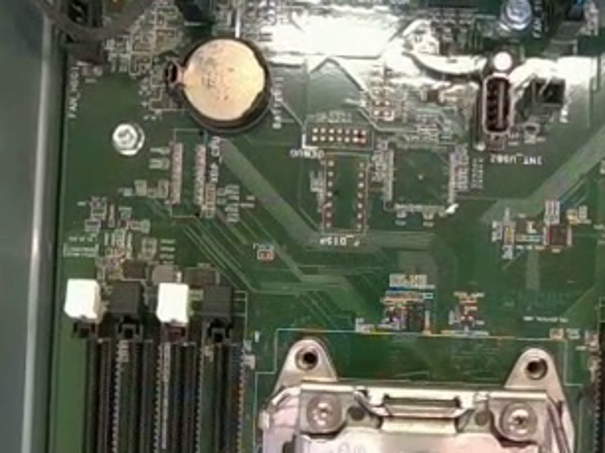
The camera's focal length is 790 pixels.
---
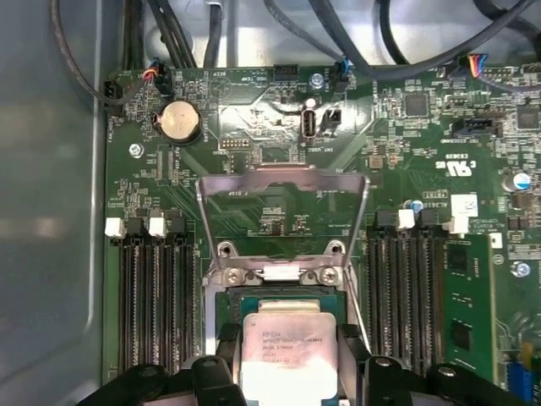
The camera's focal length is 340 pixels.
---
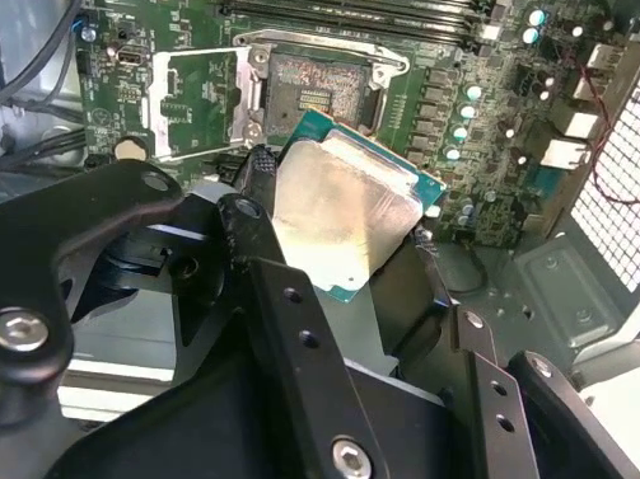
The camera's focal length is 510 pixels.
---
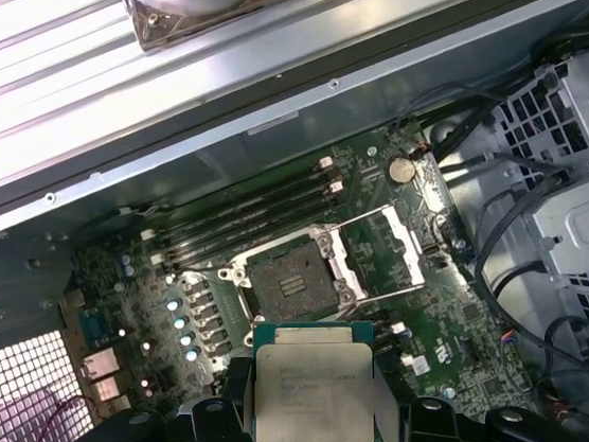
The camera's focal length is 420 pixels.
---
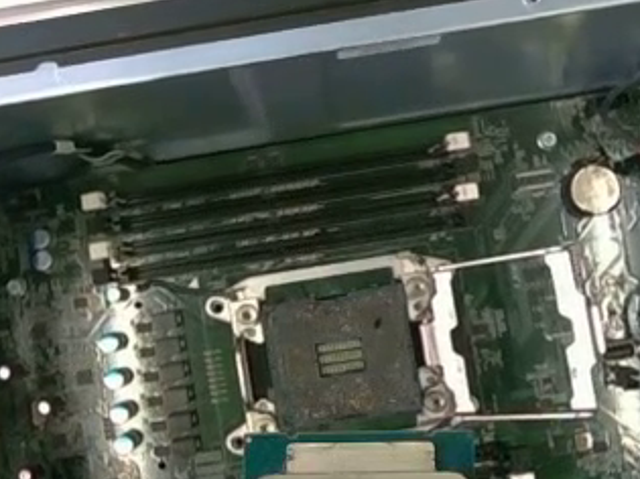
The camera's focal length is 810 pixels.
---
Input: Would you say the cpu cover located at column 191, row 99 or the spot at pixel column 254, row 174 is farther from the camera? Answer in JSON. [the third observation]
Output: {"value": "cpu cover located at column 191, row 99"}
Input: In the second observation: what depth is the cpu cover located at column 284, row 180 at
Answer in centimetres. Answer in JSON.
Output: {"value_cm": 17.1}
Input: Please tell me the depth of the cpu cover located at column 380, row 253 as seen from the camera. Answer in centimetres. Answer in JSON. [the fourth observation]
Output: {"value_cm": 33.2}
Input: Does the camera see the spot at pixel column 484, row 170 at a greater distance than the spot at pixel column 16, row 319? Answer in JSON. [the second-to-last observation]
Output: {"value": true}
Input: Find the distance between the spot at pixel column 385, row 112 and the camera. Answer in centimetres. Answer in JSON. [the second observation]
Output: {"value_cm": 17.4}
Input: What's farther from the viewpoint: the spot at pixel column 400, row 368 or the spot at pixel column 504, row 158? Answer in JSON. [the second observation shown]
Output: {"value": "spot at pixel column 504, row 158"}
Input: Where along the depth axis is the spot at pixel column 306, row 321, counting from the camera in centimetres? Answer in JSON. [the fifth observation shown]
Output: {"value_cm": 32.9}
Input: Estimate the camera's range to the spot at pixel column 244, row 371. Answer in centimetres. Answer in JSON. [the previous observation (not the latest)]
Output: {"value_cm": 14.3}
